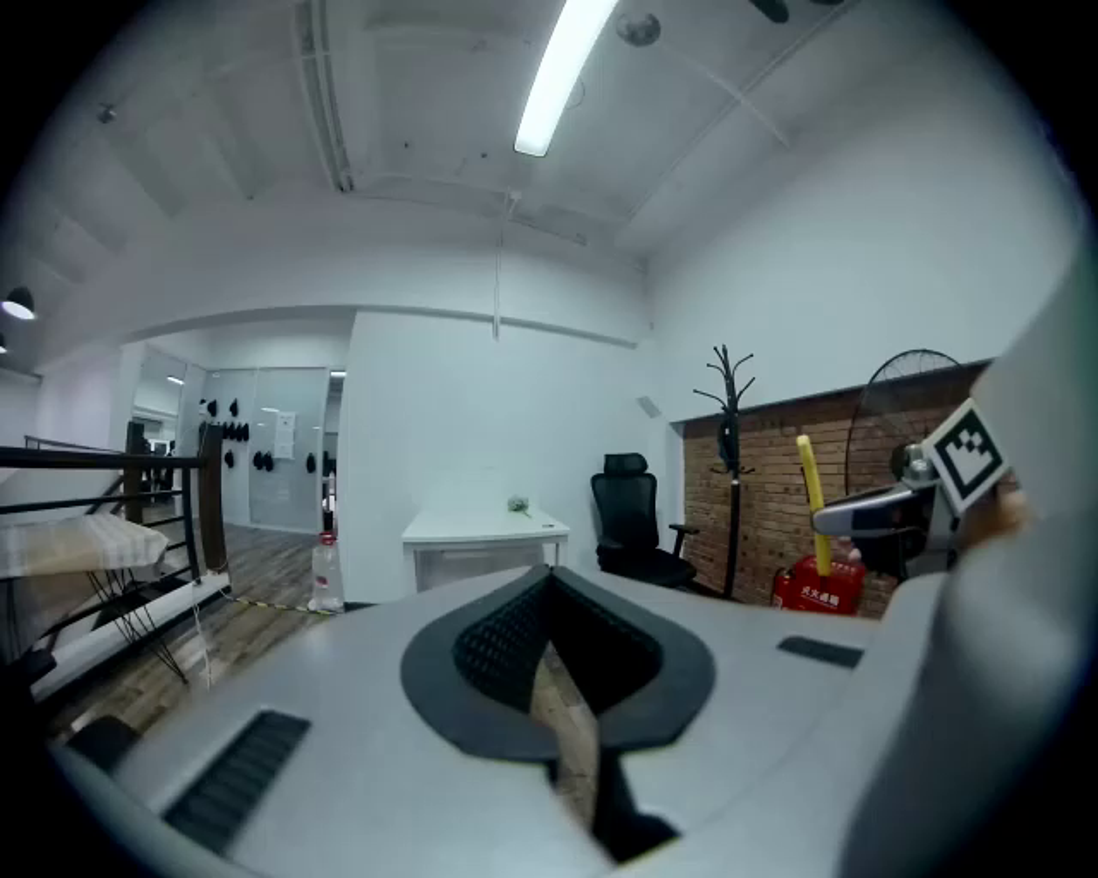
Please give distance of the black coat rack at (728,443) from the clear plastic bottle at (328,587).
109.0 in
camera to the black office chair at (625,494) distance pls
73.0 in
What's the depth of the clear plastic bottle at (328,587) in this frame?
53.6 in
